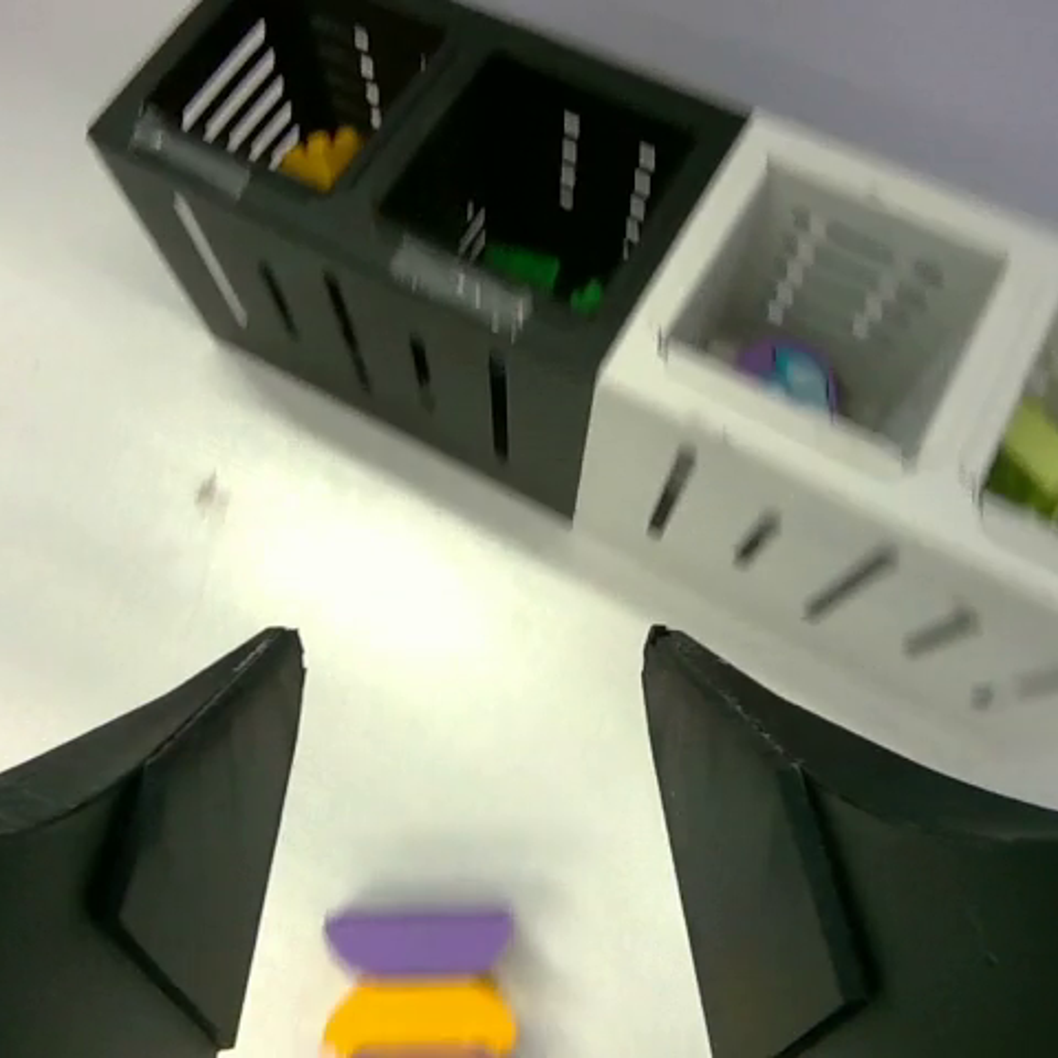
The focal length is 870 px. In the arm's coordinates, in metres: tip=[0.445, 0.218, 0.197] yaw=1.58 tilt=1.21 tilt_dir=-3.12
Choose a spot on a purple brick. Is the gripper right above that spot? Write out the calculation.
Purple brick: pixel (785, 371)
Going straight down, the gripper lands at: (492, 759)
Offset right in the picture ≈ 0.109 m
Offset up in the picture ≈ 0.131 m
Picture right, in the arm's axes = (cos(yaw), sin(yaw)) = (cos(1.58), sin(1.58)) = (-0.009, 1.000)
Picture up, in the arm's axes = (-sin(yaw), cos(yaw)) = (-1.000, -0.009)
Move = offset right * picture right + offset up * picture up = 0.109 * (-0.009, 1.000) + 0.131 * (-1.000, -0.009) = (-0.132, 0.108) m
New position = tip + move = (0.445, 0.218) + (-0.132, 0.108) = (0.313, 0.326) m
Length of the move = sqrt((-0.132)^2 + 0.108^2) = 0.171 m
Lined up (within 0.02 m)? 0.171 >= 0.02, so no
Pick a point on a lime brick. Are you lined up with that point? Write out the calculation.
Lime brick: pixel (1039, 459)
Going straight down, the gripper lands at: (492, 759)
Offset right in the picture ≈ 0.180 m
Offset up in the picture ≈ 0.084 m
Picture right, in the arm's axes = (cos(yaw), sin(yaw)) = (cos(1.58), sin(1.58)) = (-0.009, 1.000)
Picture up, in the arm's axes = (-sin(yaw), cos(yaw)) = (-1.000, -0.009)
Move = offset right * picture right + offset up * picture up = 0.180 * (-0.009, 1.000) + 0.084 * (-1.000, -0.009) = (-0.086, 0.179) m
New position = tip + move = (0.445, 0.218) + (-0.086, 0.179) = (0.359, 0.397) m
Length of the move = sqrt((-0.086)^2 + 0.179^2) = 0.199 m
Lined up (within 0.02 m)? 0.199 >= 0.02, so no
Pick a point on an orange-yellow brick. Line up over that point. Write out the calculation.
Orange-yellow brick: pixel (322, 155)
Going straight down, the gripper lands at: (492, 759)
Offset right in the picture ≈ -0.065 m
Offset up in the picture ≈ 0.227 m
Picture right, in the arm's axes = (cos(yaw), sin(yaw)) = (cos(1.58), sin(1.58)) = (-0.009, 1.000)
Picture up, in the arm's axes = (-sin(yaw), cos(yaw)) = (-1.000, -0.009)
Move = offset right * picture right + offset up * picture up = -0.065 * (-0.009, 1.000) + 0.227 * (-1.000, -0.009) = (-0.226, -0.067) m
New position = tip + move = (0.445, 0.218) + (-0.226, -0.067) = (0.219, 0.151) m
Length of the move = sqrt((-0.226)^2 + (-0.067)^2) = 0.236 m
Lined up already (within 0.02 m)? 0.236 >= 0.02, so no
